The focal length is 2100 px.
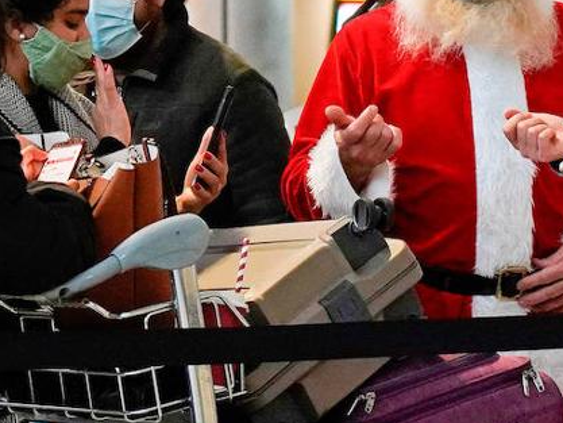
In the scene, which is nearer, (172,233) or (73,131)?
(172,233)

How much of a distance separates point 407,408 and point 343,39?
801mm

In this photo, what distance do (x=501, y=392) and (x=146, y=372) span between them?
59 cm

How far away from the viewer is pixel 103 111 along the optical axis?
3.62 meters

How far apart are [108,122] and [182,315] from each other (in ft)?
3.02

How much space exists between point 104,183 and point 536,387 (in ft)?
2.47

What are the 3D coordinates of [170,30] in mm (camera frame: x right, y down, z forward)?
(-214, -349, 4065)

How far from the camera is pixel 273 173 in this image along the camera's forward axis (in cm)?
396

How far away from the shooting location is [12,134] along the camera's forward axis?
2.80 meters

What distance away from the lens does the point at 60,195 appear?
275 centimetres

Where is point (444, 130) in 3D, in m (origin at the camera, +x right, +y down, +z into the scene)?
(0.27, -0.13, 3.47)

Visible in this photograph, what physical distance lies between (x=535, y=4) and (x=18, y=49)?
86 centimetres

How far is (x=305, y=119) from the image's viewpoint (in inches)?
141

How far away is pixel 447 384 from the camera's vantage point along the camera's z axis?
10.1ft

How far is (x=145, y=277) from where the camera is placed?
2947 mm

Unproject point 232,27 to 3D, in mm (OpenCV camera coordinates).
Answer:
(-191, -720, 8278)

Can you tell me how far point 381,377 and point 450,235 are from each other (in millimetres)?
440

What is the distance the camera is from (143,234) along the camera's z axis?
2618mm

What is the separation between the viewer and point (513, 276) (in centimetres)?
341

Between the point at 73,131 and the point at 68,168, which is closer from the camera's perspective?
the point at 68,168
